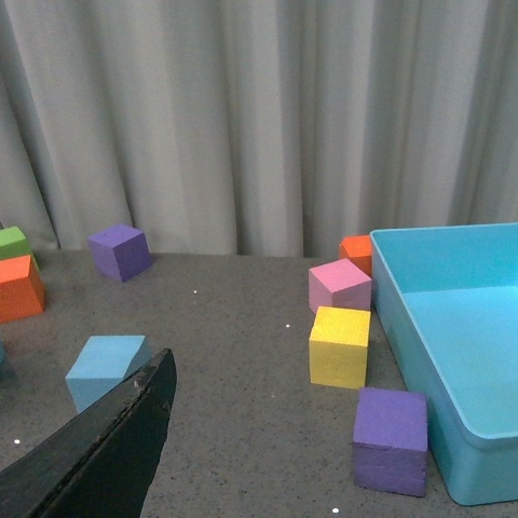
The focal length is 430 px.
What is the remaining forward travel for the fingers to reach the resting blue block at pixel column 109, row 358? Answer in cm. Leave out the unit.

23.4

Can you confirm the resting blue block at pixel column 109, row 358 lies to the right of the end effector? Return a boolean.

false

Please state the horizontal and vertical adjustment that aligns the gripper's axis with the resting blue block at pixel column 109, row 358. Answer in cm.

left 20.0; down 21.5

